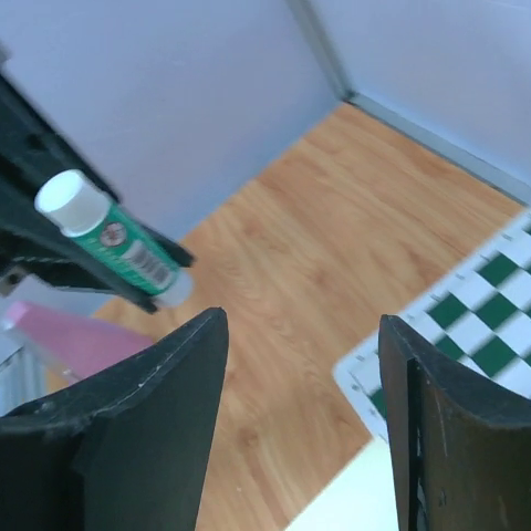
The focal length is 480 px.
1. I need to line up with the green glue stick. How far sideways? Reply in plain English.
7.4 cm to the left, roughly.
2. How far ahead of your fingertips is the green glue stick, counting only the way the gripper faces? Reply in plain English.
It's 3.6 cm.
